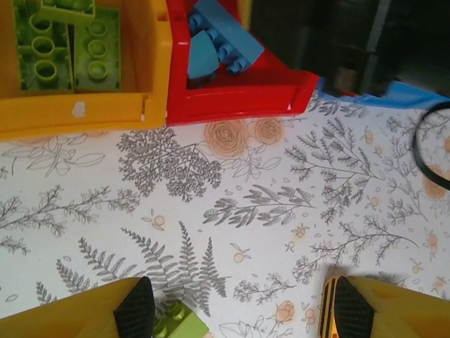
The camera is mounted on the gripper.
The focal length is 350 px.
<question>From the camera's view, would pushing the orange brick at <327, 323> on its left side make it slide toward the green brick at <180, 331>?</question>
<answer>No.</answer>
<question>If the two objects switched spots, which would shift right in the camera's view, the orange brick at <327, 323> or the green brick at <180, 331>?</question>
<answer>The green brick.</answer>
